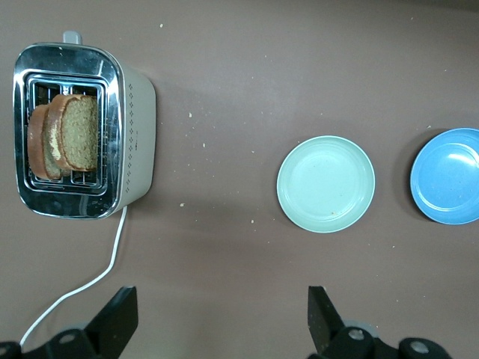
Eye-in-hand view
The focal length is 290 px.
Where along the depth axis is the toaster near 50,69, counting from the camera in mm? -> about 392 millimeters
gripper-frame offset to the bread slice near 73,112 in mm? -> 214 millimeters left; 136 millimeters up; 230 millimeters forward
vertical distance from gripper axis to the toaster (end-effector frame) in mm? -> 196 millimeters up
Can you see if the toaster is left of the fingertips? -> yes
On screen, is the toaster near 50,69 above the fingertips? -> yes
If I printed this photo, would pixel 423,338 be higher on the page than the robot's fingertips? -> no
